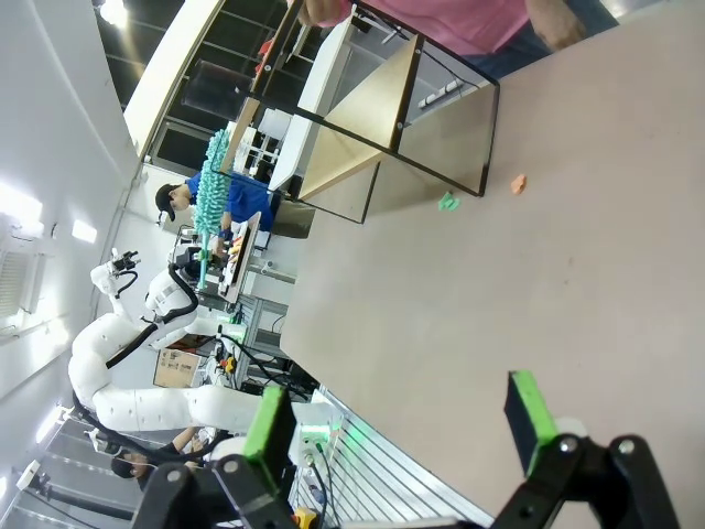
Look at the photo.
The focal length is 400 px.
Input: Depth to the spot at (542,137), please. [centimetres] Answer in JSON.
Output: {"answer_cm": 44.6}
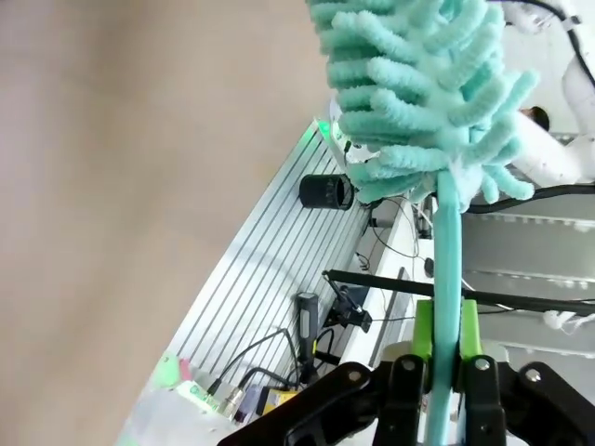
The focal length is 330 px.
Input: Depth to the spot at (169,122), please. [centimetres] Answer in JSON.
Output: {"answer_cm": 35.4}
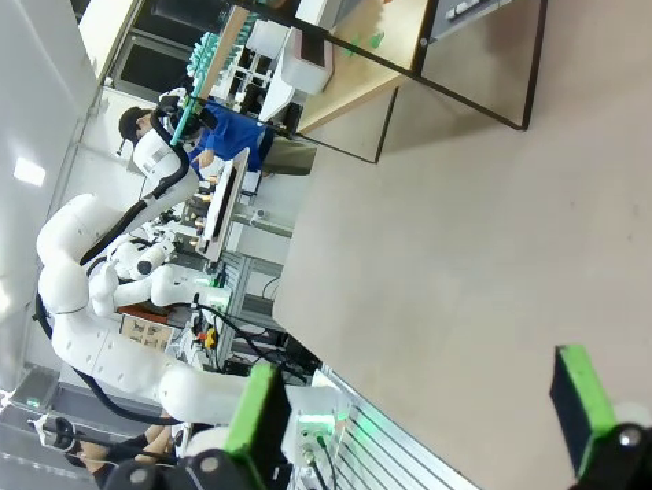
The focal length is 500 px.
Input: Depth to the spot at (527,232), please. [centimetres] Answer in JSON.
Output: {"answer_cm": 48.1}
